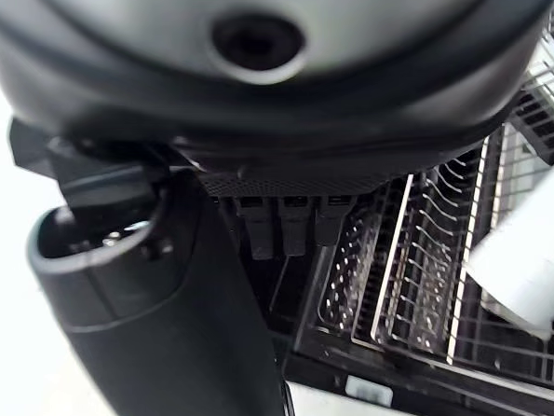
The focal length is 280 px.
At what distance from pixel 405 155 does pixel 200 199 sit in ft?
0.152

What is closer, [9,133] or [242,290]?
[9,133]

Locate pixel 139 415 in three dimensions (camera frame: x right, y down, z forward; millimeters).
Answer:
(-32, 48, 64)

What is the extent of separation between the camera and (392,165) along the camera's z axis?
0.064 meters

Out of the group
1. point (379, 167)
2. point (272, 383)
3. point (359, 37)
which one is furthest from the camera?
point (272, 383)

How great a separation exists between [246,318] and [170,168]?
1.71 inches

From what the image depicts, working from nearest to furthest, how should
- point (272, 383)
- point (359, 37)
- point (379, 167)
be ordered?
point (359, 37)
point (379, 167)
point (272, 383)

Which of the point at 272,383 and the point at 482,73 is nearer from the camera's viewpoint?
the point at 482,73

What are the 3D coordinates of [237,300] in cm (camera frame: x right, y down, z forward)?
(-1.0, 2.4, 7.2)

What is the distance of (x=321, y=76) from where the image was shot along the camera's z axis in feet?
0.152

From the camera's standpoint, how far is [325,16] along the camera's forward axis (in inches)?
1.60

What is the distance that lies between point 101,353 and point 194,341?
0.060 ft

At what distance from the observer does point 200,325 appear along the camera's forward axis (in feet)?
0.201

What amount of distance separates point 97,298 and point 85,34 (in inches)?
1.70

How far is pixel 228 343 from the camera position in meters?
0.069

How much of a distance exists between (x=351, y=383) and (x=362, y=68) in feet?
1.062

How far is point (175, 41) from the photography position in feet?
0.137

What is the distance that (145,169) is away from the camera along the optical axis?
5.3cm

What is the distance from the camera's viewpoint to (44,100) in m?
0.047

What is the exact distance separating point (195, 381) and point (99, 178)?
5.0 cm

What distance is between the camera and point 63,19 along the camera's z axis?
4.0 cm

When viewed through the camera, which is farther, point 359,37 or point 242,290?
point 242,290

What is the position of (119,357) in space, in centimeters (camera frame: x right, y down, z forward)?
(-3.2, 3.1, 5.7)
